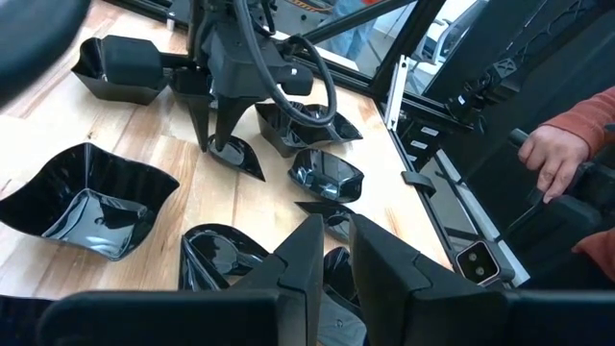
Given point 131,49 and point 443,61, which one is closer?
point 131,49

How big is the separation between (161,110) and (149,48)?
0.392ft

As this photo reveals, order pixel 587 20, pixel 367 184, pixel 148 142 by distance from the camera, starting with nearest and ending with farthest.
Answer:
pixel 148 142 < pixel 367 184 < pixel 587 20

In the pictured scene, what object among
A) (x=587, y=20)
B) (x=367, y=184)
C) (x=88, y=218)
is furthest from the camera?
(x=587, y=20)

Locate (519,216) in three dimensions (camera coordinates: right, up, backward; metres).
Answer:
(1.315, -0.255, -1.933)

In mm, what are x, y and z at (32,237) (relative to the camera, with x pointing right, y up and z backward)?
(-198, -44, -219)

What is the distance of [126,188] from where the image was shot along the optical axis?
0.264 metres

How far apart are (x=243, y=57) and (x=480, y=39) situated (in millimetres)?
2748

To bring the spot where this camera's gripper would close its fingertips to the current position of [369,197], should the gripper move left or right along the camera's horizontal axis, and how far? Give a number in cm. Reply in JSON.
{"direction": "right", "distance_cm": 7.0}

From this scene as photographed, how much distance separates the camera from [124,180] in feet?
0.855

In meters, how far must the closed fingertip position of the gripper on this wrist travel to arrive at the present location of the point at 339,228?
0.237

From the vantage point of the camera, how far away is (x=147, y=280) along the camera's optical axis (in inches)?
9.09

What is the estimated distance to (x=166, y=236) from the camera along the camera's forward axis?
26.2 cm

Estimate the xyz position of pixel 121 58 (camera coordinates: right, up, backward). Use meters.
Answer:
(-0.154, 0.096, -0.252)

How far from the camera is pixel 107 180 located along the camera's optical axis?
10.22 inches

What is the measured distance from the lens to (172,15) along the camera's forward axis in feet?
1.738

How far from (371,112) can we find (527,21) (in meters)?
2.186

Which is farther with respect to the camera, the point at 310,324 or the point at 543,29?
the point at 543,29

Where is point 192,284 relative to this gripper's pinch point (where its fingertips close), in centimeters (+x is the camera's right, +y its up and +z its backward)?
(-9.7, -6.2, -12.2)

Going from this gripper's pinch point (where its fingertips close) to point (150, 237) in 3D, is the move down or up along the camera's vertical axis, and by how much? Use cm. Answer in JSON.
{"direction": "down", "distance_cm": 3.2}

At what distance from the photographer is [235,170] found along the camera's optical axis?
0.352 meters

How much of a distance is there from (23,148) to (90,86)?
0.319 feet

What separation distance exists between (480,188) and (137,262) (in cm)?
237.6

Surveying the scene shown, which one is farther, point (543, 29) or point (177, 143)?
point (543, 29)

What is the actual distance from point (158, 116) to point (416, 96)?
1.880 feet

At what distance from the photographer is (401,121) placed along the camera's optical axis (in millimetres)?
708

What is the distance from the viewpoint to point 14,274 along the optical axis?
201 mm
